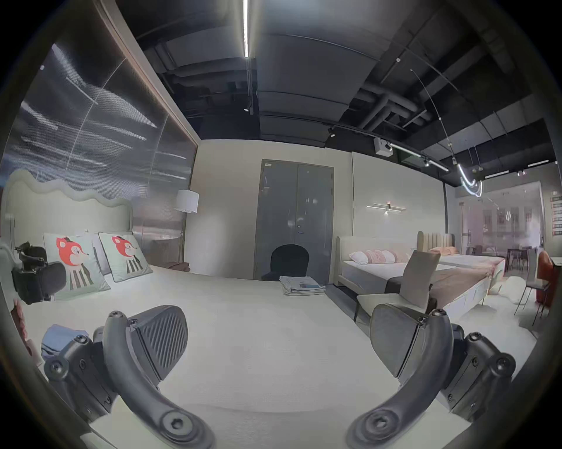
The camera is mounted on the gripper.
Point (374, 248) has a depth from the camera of 9.5 feet.
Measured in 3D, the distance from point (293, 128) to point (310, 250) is 7.5 feet.
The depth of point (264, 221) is 10.0 feet.
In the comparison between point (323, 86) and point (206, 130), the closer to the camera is point (323, 86).
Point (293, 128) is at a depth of 8.9 feet.
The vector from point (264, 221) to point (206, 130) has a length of 7.9 feet.
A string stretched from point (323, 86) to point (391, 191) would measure 9.3 feet.
